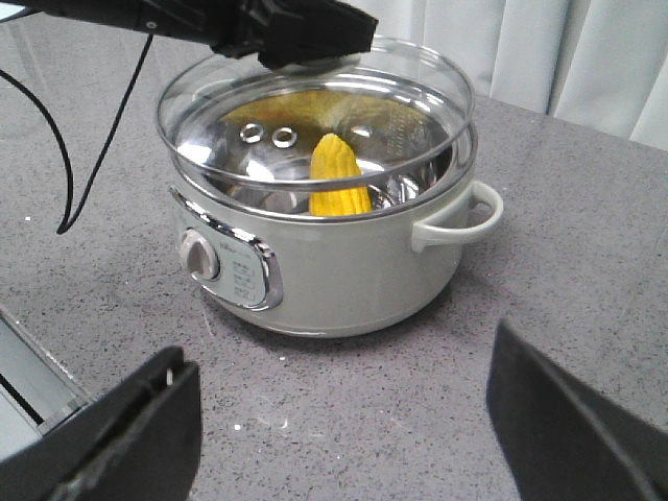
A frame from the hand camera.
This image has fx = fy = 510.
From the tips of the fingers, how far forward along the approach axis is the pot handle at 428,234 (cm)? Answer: 22 centimetres
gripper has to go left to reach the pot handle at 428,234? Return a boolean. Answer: False
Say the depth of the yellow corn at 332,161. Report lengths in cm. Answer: 42 centimetres
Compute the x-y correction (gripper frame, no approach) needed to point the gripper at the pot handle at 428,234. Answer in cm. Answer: Right 6 centimetres and down 4 centimetres
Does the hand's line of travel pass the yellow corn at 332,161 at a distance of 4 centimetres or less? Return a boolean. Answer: True
